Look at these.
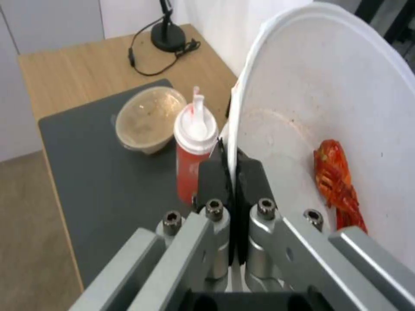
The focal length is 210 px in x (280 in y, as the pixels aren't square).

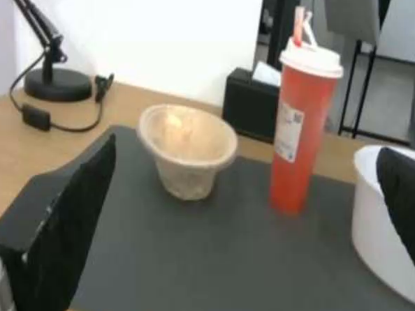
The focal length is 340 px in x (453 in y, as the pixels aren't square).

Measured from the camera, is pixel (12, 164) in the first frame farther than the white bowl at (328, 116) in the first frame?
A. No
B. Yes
B. Yes
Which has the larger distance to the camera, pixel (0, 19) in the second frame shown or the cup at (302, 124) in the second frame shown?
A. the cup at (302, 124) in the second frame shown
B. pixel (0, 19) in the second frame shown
B. pixel (0, 19) in the second frame shown
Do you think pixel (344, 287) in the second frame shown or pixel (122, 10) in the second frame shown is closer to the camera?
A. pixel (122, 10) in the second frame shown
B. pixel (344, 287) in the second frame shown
B. pixel (344, 287) in the second frame shown
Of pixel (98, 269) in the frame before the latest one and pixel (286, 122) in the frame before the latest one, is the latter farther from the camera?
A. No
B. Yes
A. No
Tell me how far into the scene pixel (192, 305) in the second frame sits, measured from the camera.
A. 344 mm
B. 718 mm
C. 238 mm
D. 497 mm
A. 344 mm
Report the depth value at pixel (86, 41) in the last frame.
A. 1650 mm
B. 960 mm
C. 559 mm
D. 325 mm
B. 960 mm
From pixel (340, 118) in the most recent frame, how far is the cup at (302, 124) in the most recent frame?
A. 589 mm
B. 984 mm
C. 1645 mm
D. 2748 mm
D. 2748 mm
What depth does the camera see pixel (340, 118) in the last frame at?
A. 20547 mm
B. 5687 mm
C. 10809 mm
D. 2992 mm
D. 2992 mm
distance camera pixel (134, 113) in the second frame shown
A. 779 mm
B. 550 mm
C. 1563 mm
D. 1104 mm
A. 779 mm
